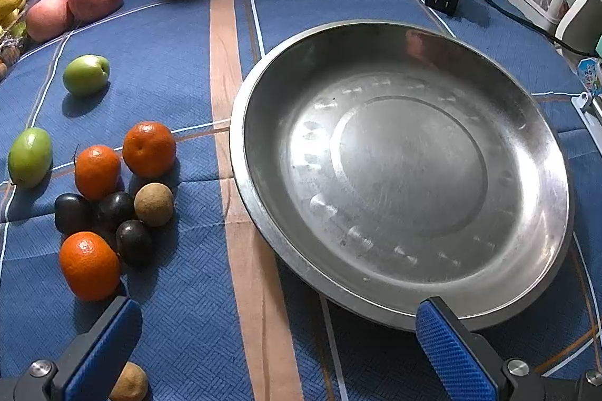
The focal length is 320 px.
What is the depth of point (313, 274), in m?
0.138
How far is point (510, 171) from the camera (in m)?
0.188
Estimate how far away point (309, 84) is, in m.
0.222
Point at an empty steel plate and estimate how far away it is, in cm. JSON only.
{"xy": [405, 170], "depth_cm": 19.6}
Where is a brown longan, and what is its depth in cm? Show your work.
Pixel: (154, 204)
Edge pixels: (153, 182), (153, 227)
Span in pixels = 227 - 182 = 45 px
Physical span ≈ 2.6 cm
Depth = focal length × physical span / span in pixels = 320 × 2.6 / 45 = 18.5 cm
